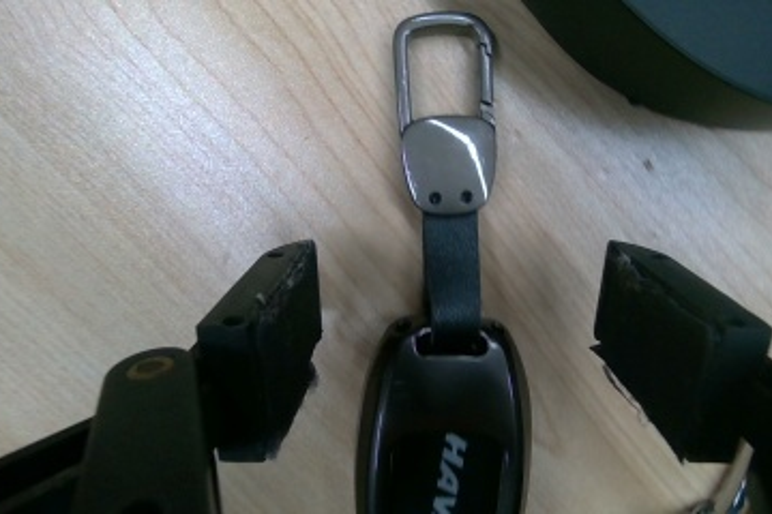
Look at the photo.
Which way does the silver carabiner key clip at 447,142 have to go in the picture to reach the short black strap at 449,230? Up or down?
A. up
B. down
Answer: B
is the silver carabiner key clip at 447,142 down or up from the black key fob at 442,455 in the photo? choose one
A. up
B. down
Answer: A
